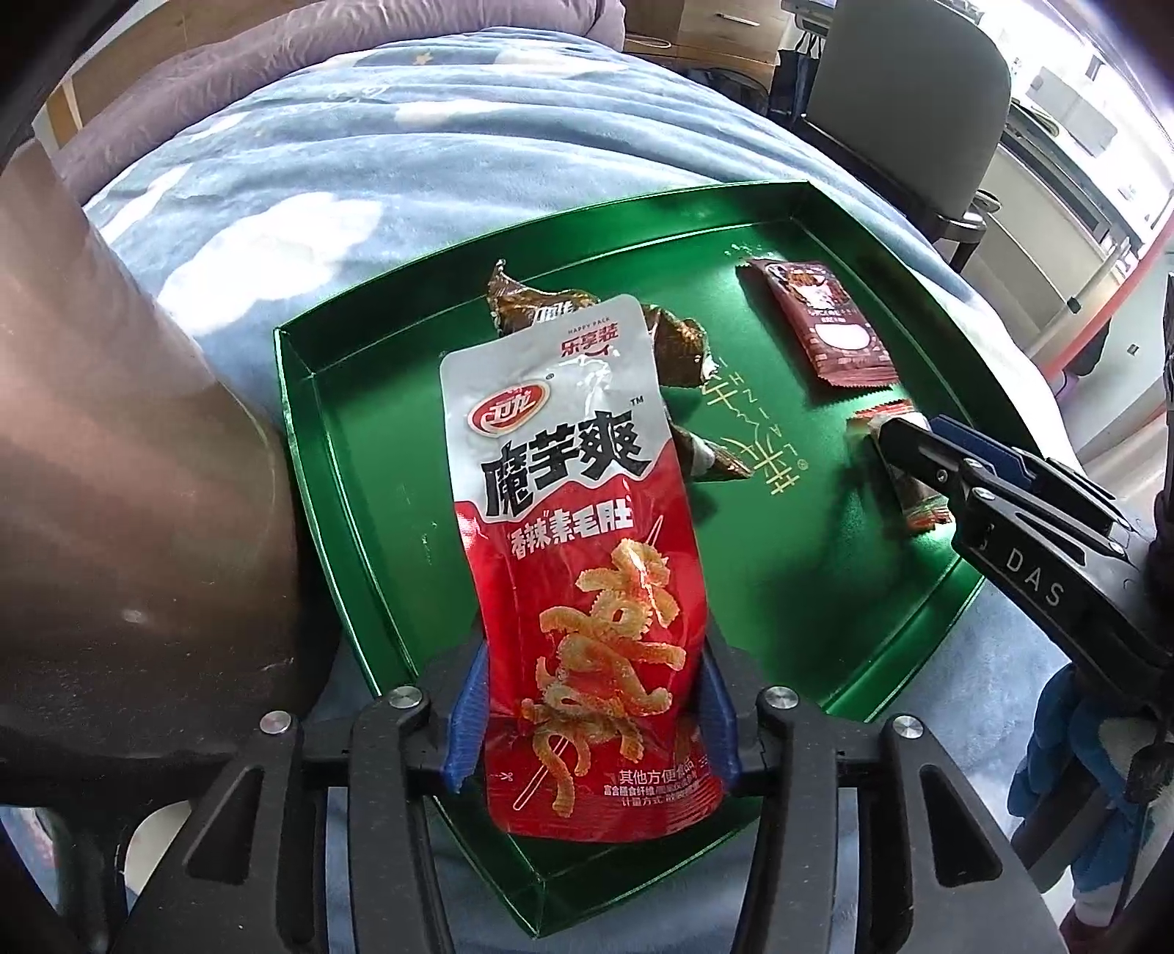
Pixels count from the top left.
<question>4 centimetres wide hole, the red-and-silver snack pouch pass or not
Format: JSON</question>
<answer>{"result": false}</answer>
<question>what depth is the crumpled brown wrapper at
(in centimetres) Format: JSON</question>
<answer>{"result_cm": 13.2}</answer>
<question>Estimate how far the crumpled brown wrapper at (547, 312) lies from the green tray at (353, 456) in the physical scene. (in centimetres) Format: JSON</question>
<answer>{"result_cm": 8.8}</answer>
